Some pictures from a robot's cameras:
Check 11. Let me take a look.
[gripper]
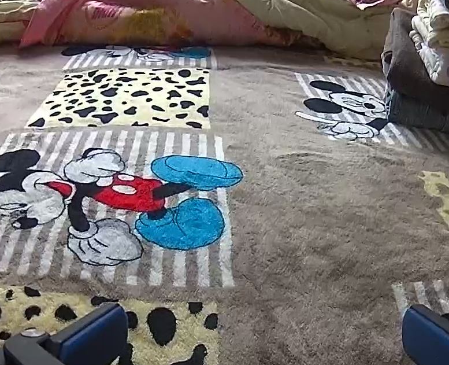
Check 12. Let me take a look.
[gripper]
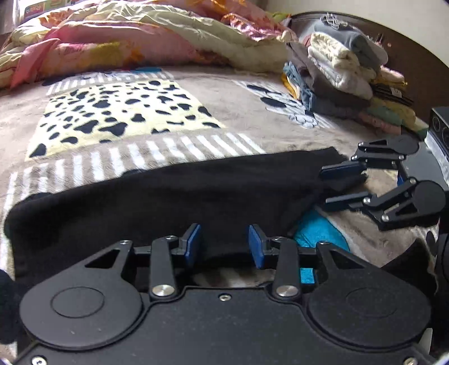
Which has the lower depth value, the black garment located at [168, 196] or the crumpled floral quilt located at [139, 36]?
the black garment
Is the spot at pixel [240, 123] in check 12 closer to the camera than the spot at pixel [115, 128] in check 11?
yes
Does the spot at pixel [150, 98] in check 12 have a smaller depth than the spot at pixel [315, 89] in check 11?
yes
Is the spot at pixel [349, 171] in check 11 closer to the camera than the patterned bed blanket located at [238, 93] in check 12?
no
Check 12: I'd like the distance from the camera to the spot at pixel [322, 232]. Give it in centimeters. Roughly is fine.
20 centimetres
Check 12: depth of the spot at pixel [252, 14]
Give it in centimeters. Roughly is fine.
74 centimetres
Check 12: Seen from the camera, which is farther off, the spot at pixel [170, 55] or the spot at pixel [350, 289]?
the spot at pixel [170, 55]
